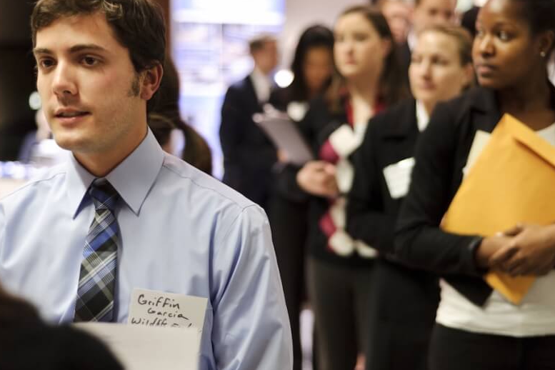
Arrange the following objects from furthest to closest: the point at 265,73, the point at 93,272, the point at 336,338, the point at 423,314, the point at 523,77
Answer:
1. the point at 265,73
2. the point at 336,338
3. the point at 423,314
4. the point at 523,77
5. the point at 93,272

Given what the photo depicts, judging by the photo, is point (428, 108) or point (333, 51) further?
point (333, 51)

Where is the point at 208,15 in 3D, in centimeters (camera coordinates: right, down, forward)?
(-59, -147, 838)

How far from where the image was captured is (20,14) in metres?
11.0

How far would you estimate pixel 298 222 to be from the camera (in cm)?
433

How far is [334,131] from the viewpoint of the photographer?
344cm

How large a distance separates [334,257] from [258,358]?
71.4 inches

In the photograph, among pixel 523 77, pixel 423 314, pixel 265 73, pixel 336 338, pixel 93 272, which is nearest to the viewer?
pixel 93 272

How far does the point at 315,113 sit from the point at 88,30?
216cm

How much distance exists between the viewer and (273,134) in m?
3.76

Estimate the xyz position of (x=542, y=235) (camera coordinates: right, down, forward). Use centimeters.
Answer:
(58, 11, 209)

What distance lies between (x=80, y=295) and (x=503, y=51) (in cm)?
116

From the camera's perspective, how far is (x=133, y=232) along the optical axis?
5.19 feet

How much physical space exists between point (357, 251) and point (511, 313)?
118cm

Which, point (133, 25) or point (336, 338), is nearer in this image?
point (133, 25)

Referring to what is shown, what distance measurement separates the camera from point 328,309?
11.0 feet

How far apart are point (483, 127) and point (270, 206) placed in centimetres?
266

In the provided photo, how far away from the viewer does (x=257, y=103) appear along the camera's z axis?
5.16 m

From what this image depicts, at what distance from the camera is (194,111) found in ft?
27.2

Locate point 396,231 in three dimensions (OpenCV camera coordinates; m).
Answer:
(0.29, 0.11, 2.37)

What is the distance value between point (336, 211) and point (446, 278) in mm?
1210

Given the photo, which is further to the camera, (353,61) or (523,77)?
(353,61)

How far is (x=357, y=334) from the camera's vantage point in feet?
11.0
